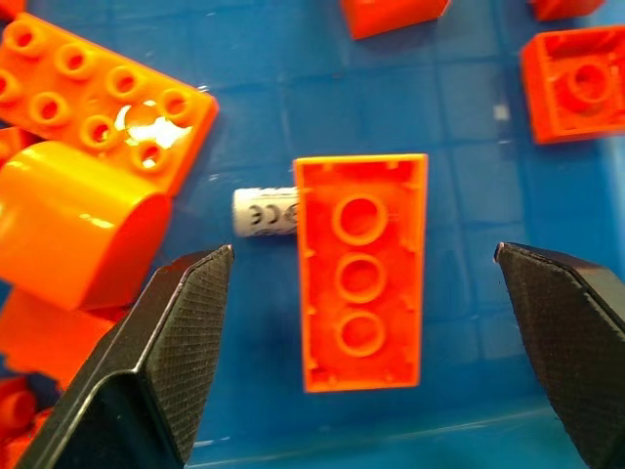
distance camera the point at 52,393 The point at 52,393 sits about 11.6 centimetres away.
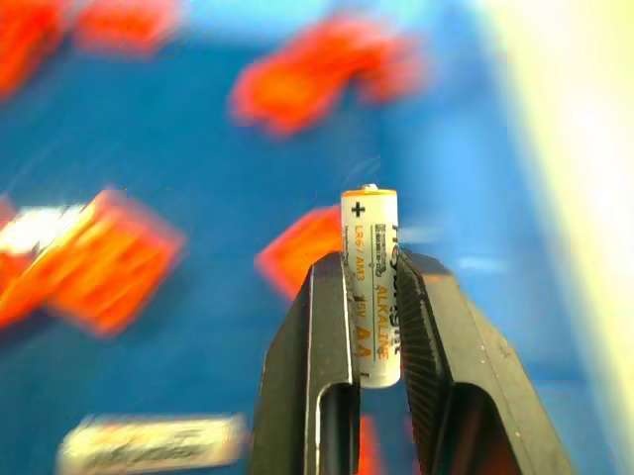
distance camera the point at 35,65 The point at 35,65 sits about 16.6 centimetres away.
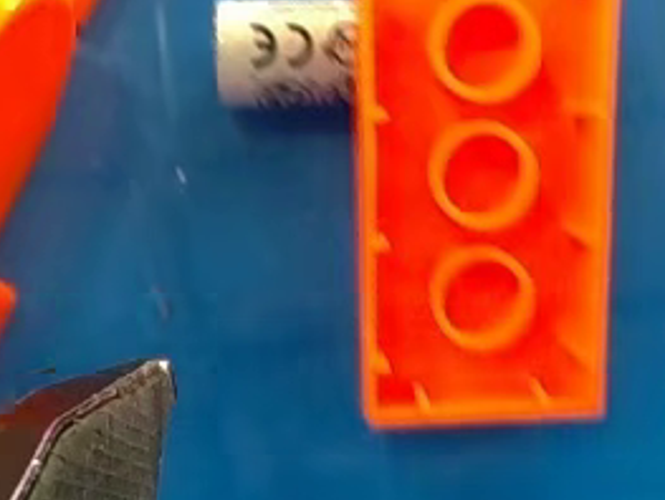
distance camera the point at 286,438 The point at 286,438 sits about 13.7 centimetres away.
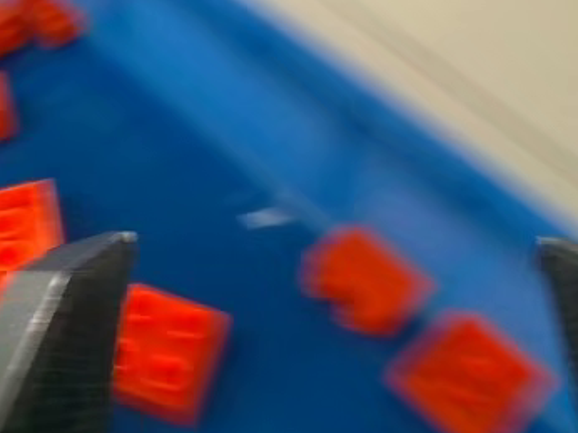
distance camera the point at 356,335 The point at 356,335 sits about 20.4 centimetres away.
